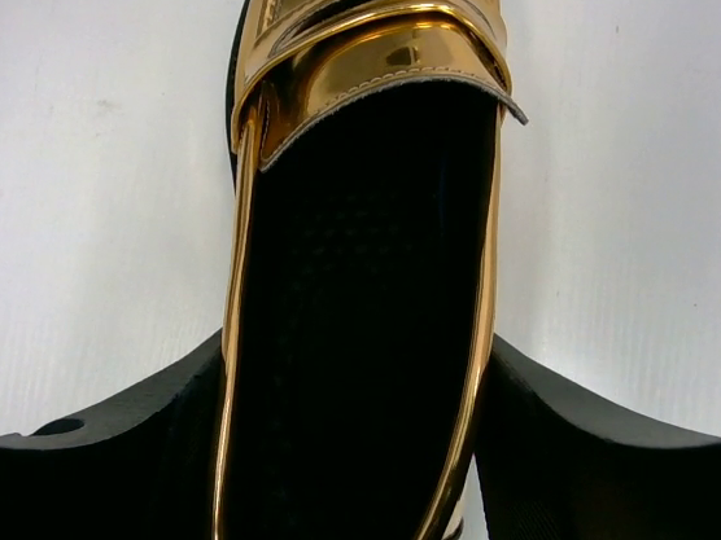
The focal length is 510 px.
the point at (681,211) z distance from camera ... 182 millimetres
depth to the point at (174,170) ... 205 millimetres
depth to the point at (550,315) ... 182 millimetres
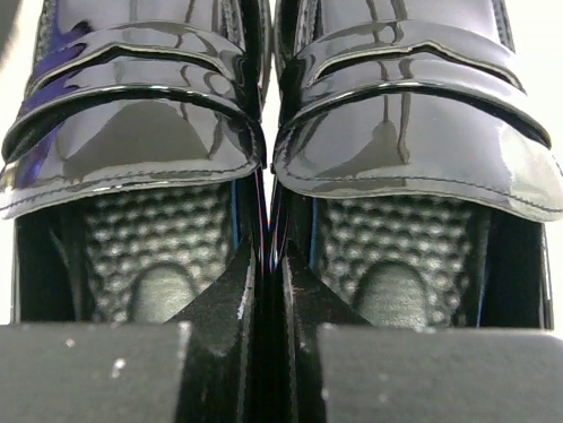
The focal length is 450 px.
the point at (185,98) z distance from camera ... 128 millimetres
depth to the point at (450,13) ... 133 millimetres
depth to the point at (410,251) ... 134 millimetres
